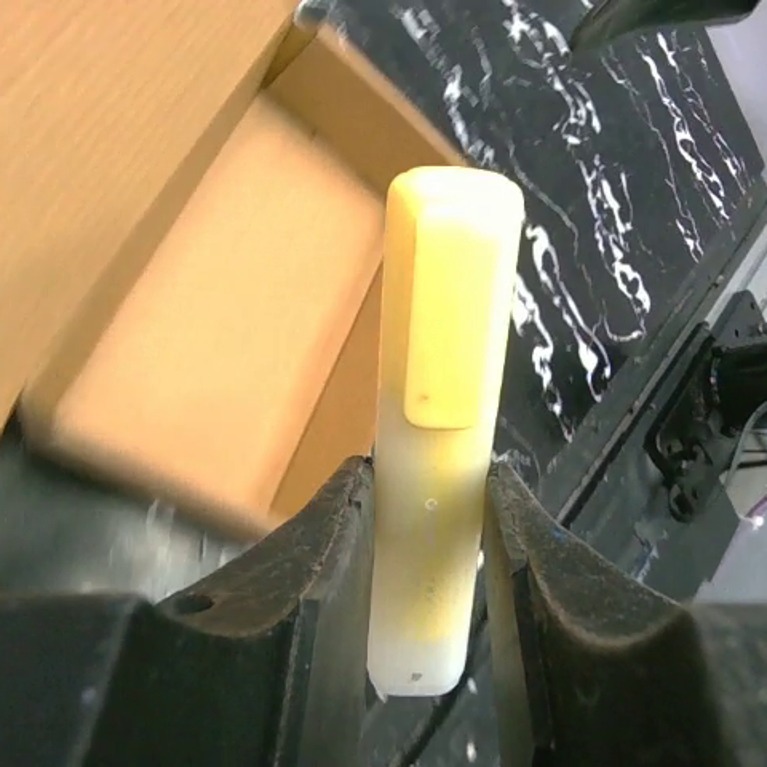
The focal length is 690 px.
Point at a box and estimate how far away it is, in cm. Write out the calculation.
Location: (200, 395)
Endpoints: (146, 491), (414, 109)
Size in pixels = sqrt((414 - 146)^2 + (491 - 109)^2) = 467 px
Physical size ≈ 18.6 cm
Distance from the camera = focal length * physical size / size in pixels = 690 * 18.6 / 467 = 27.5 cm
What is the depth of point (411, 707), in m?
0.318
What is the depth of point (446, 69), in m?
0.381
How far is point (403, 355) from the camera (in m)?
0.124
